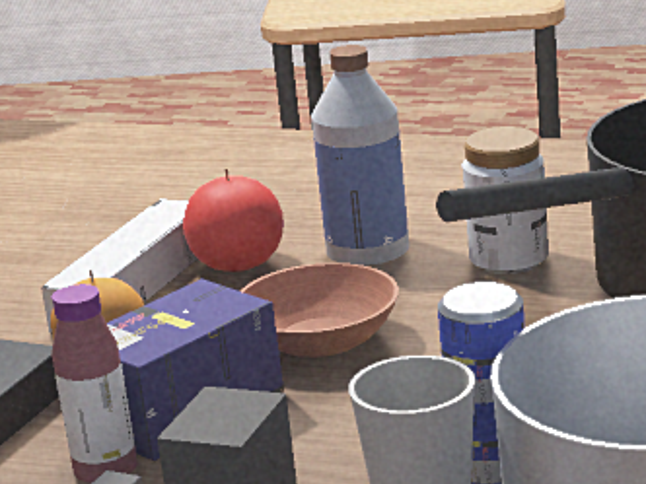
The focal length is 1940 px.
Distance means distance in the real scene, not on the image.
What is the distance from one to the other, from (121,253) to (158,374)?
10.62 inches

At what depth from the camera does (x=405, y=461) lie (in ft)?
3.697

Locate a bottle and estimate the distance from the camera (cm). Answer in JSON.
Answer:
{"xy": [358, 164], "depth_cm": 156.3}

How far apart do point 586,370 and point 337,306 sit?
0.320m

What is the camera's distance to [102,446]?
1.293 m

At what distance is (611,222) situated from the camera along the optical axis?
57.44 inches

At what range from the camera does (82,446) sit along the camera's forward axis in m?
1.295

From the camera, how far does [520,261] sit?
154.1 centimetres

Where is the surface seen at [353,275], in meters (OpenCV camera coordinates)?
(0.023, 0.025, 1.505)

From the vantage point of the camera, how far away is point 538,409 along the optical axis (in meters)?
1.211

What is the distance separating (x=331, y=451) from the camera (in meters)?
1.310

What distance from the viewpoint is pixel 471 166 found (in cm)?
153.1

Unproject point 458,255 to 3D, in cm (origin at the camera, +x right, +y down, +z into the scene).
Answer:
(11.1, 1.1, 159.7)

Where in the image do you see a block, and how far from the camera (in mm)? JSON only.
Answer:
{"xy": [228, 467], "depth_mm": 1185}
